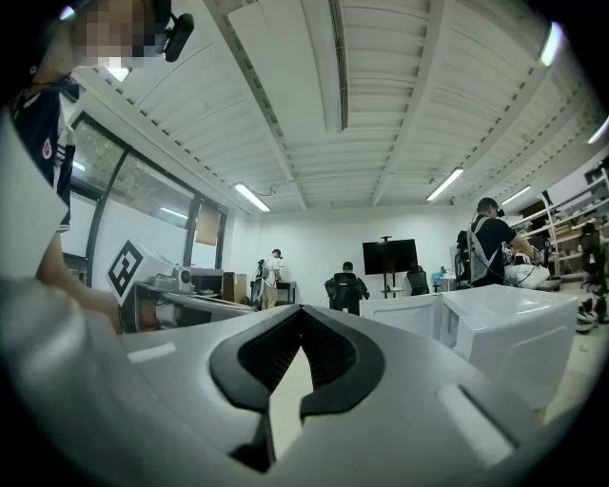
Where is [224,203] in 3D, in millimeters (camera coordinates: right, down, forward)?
(-2125, -963, 3431)

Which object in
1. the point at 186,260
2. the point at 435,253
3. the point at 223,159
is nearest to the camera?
the point at 223,159

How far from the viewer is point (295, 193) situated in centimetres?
319.7

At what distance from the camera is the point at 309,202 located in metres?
3.955

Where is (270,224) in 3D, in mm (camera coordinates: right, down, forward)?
(-1016, -466, 4176)

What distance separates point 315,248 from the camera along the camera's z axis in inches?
147.33

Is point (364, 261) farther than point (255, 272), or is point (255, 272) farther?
point (255, 272)

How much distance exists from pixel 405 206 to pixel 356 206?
55.38 inches

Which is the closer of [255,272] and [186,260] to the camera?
[186,260]

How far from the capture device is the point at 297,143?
2008mm

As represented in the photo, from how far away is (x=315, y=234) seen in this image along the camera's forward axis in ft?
12.546

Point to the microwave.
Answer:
(504,327)

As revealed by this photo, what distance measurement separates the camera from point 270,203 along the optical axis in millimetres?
3892

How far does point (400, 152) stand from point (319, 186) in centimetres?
183.8

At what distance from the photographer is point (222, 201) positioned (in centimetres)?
333.2

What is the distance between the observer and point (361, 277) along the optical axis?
3.327 meters

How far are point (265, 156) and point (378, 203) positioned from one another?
10.012ft

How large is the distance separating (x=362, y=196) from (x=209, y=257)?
13.590 ft
